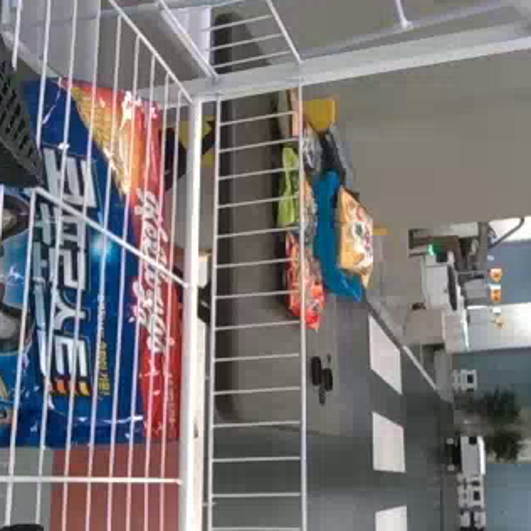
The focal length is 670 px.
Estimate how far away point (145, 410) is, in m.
0.513
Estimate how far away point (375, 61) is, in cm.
54.0
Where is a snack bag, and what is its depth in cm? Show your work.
Position in the image: (353, 220)
Edge pixels: (353, 196), (357, 274)
Size in the image = √((357 − 353)² + (274 − 196)²) = 78 px
Real size ≈ 18.7 cm
Distance = focal length × real size ÷ size in the image = 670 × 18.7 ÷ 78 = 160.6 cm
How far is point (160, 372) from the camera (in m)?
0.527
